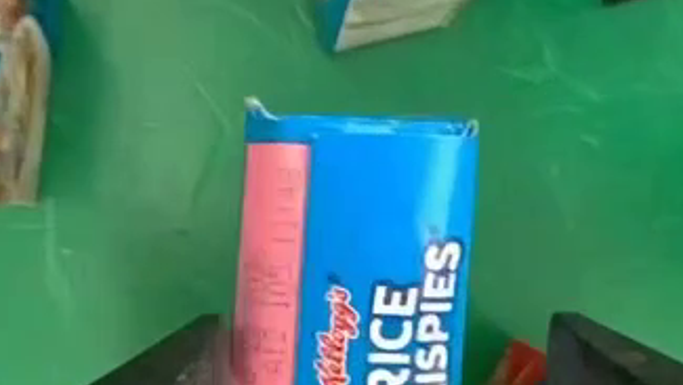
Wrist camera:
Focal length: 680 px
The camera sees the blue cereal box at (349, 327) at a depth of 10.7 cm.
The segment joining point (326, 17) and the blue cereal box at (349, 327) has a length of 12.7 cm.
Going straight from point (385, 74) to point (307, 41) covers 2.8 cm.
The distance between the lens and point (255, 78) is 23.1 cm.
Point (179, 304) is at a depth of 22.5 cm.
